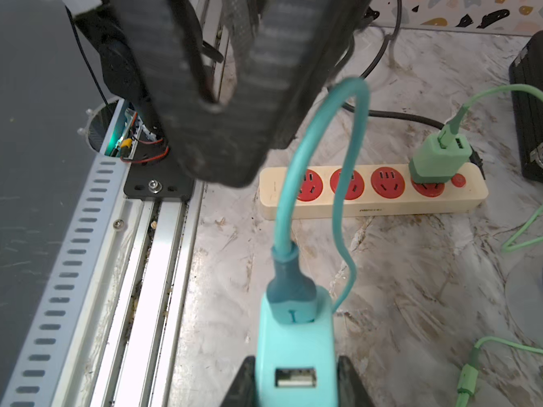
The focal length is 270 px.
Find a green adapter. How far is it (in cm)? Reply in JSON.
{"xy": [445, 151], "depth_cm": 25.4}
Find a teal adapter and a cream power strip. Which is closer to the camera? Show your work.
Teal adapter: pixel (295, 373), depth ≈ 8.3 cm
Cream power strip: pixel (382, 192), depth ≈ 28.6 cm
Comparison: 8.3 < 28.6
Closer: teal adapter
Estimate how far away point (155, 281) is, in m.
0.265
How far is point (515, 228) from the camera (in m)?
0.313
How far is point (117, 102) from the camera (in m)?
0.351
